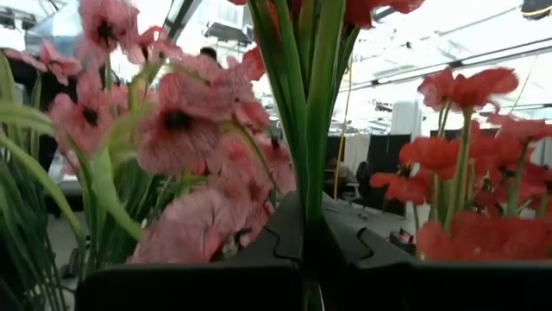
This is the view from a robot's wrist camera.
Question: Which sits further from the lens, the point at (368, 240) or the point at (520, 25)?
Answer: the point at (520, 25)

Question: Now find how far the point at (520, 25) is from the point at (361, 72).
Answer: 2.05m

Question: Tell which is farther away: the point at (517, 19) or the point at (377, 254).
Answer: the point at (517, 19)

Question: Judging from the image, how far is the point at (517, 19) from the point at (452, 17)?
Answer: 0.74m

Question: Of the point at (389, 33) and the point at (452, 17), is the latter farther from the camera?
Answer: no

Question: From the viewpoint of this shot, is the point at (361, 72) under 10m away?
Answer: yes

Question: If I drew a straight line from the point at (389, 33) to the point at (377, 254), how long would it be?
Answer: 4.93m

